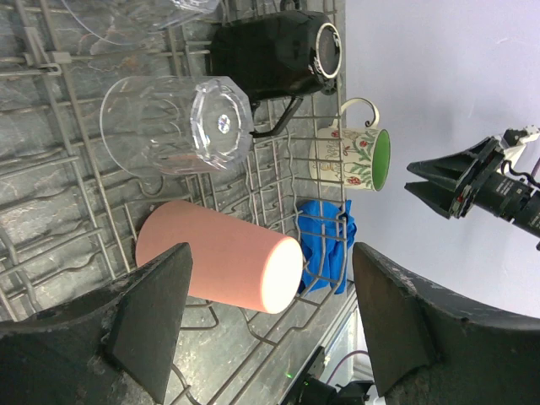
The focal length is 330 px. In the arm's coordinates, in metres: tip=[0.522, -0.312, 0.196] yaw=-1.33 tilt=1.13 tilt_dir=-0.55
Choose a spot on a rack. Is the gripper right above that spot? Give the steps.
Rack: at (73, 211)
Where the gripper would land: (72, 203)
Offset right in the picture ≈ 0.001 m
Offset up in the picture ≈ -0.005 m
Picture right, in the arm's axes = (cos(yaw), sin(yaw)) = (cos(-1.33), sin(-1.33)) = (0.238, -0.971)
Picture up, in the arm's axes = (-sin(yaw), cos(yaw)) = (0.971, 0.238)
Move = offset right × picture right + offset up × picture up = 0.001 × (0.238, -0.971) + (-0.005) × (0.971, 0.238) = (-0.005, -0.002) m
Target = tip + move = (0.522, -0.312) + (-0.005, -0.002) = (0.517, -0.314) m
Length of the move = √((-0.005)² + (-0.002)²) = 0.005 m
Lined up (within 0.02 m)? 0.005 < 0.02, so yes
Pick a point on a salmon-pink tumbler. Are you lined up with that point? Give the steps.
Salmon-pink tumbler: at (248, 265)
Where the gripper would land: (72, 203)
Offset right in the picture ≈ 0.060 m
Offset up in the picture ≈ -0.042 m
Picture right, in the arm's axes = (cos(yaw), sin(yaw)) = (cos(-1.33), sin(-1.33)) = (0.238, -0.971)
Picture up, in the arm's axes = (-sin(yaw), cos(yaw)) = (0.971, 0.238)
Move = offset right × picture right + offset up × picture up = 0.060 × (0.238, -0.971) + (-0.042) × (0.971, 0.238) = (-0.027, -0.068) m
Target = tip + move = (0.522, -0.312) + (-0.027, -0.068) = (0.495, -0.380) m
Length of the move = √((-0.027)² + (-0.068)²) = 0.073 m
Lined up (within 0.02 m)? 0.073 ≥ 0.02, so no
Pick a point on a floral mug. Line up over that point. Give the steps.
Floral mug: at (364, 156)
Where the gripper would land: (72, 203)
Offset right in the picture ≈ 0.387 m
Offset up in the picture ≈ 0.018 m
Picture right, in the arm's axes = (cos(yaw), sin(yaw)) = (cos(-1.33), sin(-1.33)) = (0.238, -0.971)
Picture up, in the arm's axes = (-sin(yaw), cos(yaw)) = (0.971, 0.238)
Move = offset right × picture right + offset up × picture up = 0.387 × (0.238, -0.971) + 0.018 × (0.971, 0.238) = (0.110, -0.371) m
Target = tip + move = (0.522, -0.312) + (0.110, -0.371) = (0.632, -0.683) m
Length of the move = √(0.110² + (-0.371)²) = 0.387 m
Lined up to begin with (within 0.02 m)? 0.387 ≥ 0.02, so no
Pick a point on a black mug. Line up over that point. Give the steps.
Black mug: at (283, 54)
Where the gripper would land: (72, 203)
Offset right in the picture ≈ 0.146 m
Offset up in the picture ≈ 0.121 m
Picture right, in the arm's axes = (cos(yaw), sin(yaw)) = (cos(-1.33), sin(-1.33)) = (0.238, -0.971)
Picture up, in the arm's axes = (-sin(yaw), cos(yaw)) = (0.971, 0.238)
Move = offset right × picture right + offset up × picture up = 0.146 × (0.238, -0.971) + 0.121 × (0.971, 0.238) = (0.152, -0.113) m
Target = tip + move = (0.522, -0.312) + (0.152, -0.113) = (0.674, -0.425) m
Length of the move = √(0.152² + (-0.113)²) = 0.189 m
Lined up to begin with (within 0.02 m)? 0.189 ≥ 0.02, so no
